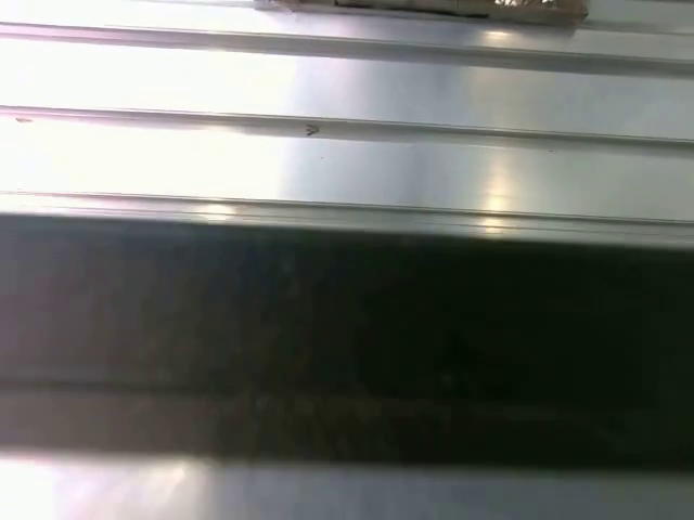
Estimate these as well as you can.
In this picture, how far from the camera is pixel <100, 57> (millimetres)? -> around 200 mm
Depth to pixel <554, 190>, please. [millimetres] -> around 204 mm
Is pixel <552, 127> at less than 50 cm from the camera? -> yes
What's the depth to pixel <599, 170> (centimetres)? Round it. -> around 21 cm
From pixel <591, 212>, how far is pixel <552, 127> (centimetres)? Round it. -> around 5 cm
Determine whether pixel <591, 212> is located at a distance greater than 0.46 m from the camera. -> no
